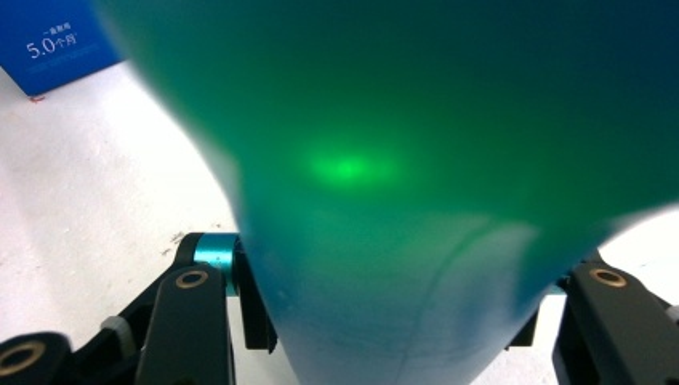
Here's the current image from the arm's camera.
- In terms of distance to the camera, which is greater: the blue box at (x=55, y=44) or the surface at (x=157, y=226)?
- The blue box at (x=55, y=44)
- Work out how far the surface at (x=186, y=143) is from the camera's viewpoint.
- 23.1 cm
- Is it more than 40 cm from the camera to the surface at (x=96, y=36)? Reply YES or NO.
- NO
